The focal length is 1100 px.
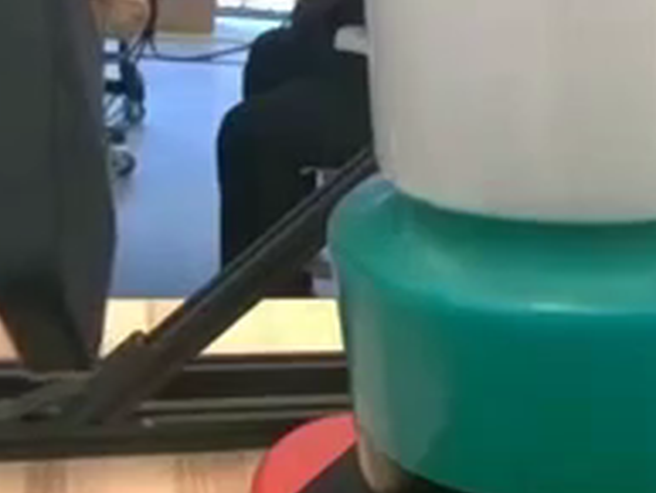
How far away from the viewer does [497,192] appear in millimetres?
62

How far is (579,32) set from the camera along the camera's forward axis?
0.057m

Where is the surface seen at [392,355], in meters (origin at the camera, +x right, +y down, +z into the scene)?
(0.004, 0.007, 0.067)

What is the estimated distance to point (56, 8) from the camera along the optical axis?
3.08 inches

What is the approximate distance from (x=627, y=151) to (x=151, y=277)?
2536 mm

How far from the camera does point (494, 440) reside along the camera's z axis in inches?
2.49

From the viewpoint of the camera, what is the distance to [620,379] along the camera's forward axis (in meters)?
0.059

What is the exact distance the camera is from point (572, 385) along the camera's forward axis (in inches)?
2.36

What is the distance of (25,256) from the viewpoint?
73 millimetres

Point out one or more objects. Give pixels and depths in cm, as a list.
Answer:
- teal paint bottle [593, 331]: 5.9 cm

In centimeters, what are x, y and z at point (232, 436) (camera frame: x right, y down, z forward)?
(-4.9, 10.5, 61.7)

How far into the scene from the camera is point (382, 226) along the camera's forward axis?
68mm
